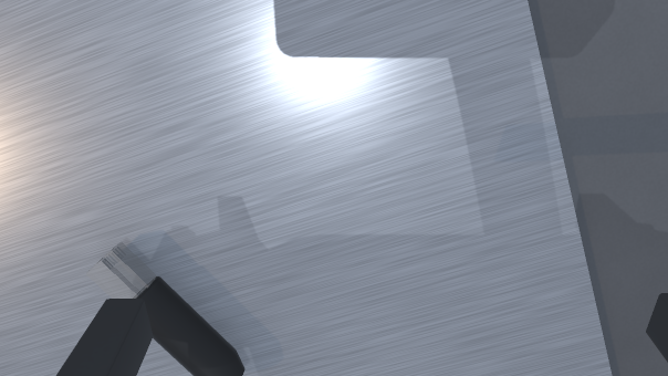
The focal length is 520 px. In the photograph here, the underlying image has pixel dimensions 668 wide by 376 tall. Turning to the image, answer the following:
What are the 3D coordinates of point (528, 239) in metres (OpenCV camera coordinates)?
(0.057, 0.015, 0.153)

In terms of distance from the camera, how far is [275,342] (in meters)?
0.167

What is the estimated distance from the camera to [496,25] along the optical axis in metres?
0.137

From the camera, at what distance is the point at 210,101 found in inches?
5.75

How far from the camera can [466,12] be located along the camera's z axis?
136mm

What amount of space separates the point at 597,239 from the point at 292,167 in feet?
0.304

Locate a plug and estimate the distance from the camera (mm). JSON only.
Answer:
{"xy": [170, 319], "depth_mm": 153}

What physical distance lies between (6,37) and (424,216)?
0.417ft

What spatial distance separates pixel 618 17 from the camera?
137mm

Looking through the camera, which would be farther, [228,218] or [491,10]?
[228,218]

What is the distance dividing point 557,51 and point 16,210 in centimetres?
16.4

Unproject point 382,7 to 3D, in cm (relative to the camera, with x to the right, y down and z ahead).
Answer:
(1.3, -4.7, 13.7)

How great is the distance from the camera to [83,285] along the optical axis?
0.165 metres

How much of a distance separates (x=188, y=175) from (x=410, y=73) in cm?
7.0

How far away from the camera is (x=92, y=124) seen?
0.150 m

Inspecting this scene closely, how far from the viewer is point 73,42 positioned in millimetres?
143
